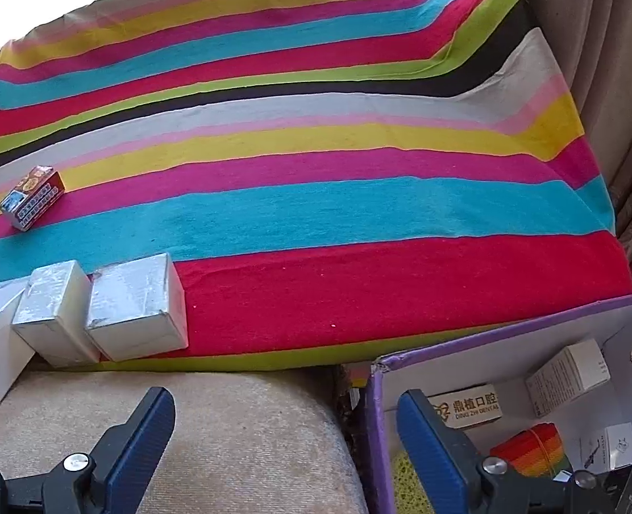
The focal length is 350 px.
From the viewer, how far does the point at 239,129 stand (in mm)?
310

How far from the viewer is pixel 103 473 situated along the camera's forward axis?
5.7 centimetres

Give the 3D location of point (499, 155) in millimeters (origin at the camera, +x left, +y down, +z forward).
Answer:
(-180, -103, 299)

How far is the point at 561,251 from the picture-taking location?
22.2 cm

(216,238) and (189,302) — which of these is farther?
(216,238)

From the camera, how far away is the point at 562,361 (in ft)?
0.703

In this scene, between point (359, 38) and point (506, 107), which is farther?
point (359, 38)

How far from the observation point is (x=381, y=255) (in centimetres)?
21.1

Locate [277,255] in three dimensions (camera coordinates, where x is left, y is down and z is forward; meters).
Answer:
(0.023, -0.001, 0.209)

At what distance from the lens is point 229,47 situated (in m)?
0.449

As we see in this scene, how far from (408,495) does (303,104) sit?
0.364 metres

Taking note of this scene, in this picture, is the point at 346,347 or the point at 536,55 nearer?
the point at 346,347

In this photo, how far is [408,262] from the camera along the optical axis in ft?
0.681

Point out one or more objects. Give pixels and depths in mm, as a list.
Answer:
- green sponge (412, 496): 193 mm
- striped blanket (290, 223): 227 mm

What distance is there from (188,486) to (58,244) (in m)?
0.219

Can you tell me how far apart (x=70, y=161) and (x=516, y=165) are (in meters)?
0.449

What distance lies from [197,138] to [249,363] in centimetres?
22.7

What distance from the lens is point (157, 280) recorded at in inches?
6.09
